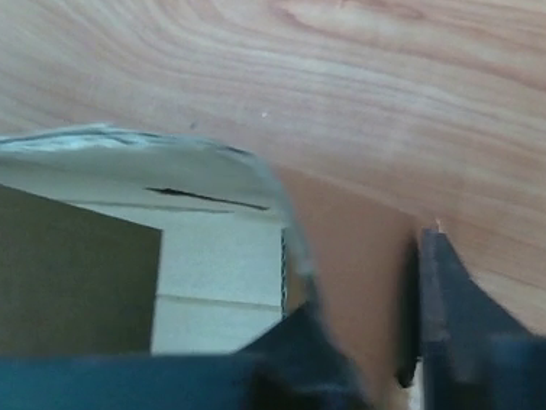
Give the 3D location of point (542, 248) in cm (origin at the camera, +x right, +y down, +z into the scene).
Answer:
(7.8, 1.3, 17.0)

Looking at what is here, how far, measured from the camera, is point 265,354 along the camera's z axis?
0.270ft

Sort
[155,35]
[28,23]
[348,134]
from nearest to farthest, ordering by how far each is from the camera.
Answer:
[348,134]
[155,35]
[28,23]

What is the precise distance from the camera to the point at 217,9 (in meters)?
0.209

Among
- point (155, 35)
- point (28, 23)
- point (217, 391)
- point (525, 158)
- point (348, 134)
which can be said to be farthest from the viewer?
point (28, 23)

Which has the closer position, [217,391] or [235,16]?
[217,391]

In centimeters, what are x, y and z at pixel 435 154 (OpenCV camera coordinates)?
(4.9, -1.5, 18.1)

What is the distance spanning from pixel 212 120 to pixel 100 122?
0.042 metres

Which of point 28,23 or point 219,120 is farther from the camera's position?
point 28,23

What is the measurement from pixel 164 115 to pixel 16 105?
0.196ft

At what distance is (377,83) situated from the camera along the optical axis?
0.616ft

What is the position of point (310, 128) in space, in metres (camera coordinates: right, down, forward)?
(0.012, -0.024, 0.197)

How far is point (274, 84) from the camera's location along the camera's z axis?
0.202 m

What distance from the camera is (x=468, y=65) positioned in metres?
0.176

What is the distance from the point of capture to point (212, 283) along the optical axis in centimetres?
21.9

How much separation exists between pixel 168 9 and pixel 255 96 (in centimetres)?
4.4

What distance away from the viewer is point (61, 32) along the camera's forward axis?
0.234 m

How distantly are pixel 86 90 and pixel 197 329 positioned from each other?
9.1 centimetres

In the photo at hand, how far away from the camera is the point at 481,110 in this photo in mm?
175

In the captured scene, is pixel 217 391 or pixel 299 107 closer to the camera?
pixel 217 391

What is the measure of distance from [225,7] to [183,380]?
0.188 metres

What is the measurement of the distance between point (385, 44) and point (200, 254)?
9.4cm

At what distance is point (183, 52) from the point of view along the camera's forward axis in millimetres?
215
